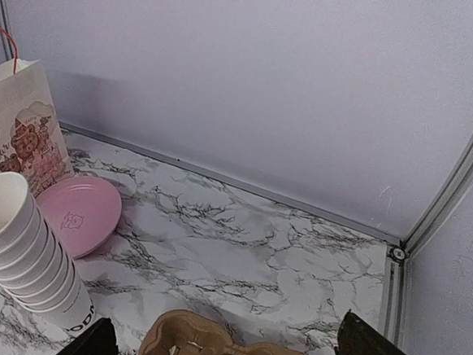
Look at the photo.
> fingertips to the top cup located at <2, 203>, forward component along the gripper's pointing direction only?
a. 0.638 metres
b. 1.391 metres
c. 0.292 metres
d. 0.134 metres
d
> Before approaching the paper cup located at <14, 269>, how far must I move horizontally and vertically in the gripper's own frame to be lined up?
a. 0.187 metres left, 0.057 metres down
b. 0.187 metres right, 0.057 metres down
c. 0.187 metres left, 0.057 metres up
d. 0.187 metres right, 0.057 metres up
a
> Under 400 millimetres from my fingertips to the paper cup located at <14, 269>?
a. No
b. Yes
b
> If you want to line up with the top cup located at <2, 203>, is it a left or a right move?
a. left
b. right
a
